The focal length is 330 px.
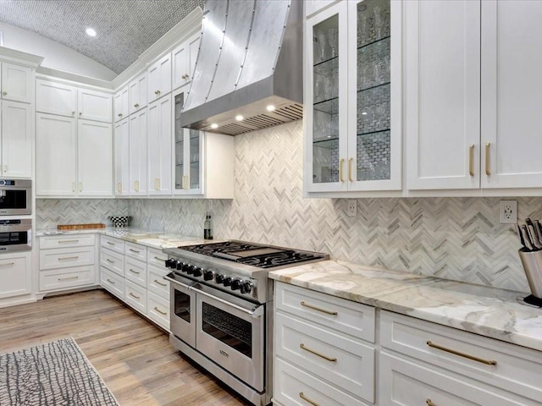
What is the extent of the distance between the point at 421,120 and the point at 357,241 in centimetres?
96

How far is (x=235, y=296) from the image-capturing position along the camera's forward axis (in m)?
2.16

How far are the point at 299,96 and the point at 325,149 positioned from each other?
1.33 ft

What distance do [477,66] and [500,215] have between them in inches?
29.3

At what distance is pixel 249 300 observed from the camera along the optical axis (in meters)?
2.06

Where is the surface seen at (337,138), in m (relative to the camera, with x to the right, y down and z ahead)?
(0.40, -0.39, 1.99)

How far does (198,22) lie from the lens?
123 inches

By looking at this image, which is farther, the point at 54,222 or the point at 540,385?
the point at 54,222

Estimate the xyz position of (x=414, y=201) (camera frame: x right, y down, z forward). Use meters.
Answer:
(0.87, -0.01, 1.98)

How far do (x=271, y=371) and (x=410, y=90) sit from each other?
1.78 meters

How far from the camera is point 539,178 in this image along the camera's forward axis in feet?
4.14

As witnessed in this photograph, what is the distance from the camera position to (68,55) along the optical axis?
16.8 ft

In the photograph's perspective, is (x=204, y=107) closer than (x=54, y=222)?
Yes

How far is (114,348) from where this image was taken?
2971 millimetres

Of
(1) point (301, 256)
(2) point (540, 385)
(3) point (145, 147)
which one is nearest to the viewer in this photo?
(2) point (540, 385)

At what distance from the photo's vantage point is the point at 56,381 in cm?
242

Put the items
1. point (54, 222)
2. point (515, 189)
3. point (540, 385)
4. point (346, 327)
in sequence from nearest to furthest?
point (540, 385)
point (515, 189)
point (346, 327)
point (54, 222)

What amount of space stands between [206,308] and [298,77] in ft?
5.80

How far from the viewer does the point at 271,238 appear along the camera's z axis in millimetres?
2924

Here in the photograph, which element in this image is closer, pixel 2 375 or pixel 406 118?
pixel 406 118

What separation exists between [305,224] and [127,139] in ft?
10.5

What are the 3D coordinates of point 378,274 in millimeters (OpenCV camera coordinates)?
(634, 424, 1946)

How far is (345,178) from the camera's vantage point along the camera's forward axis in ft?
6.34
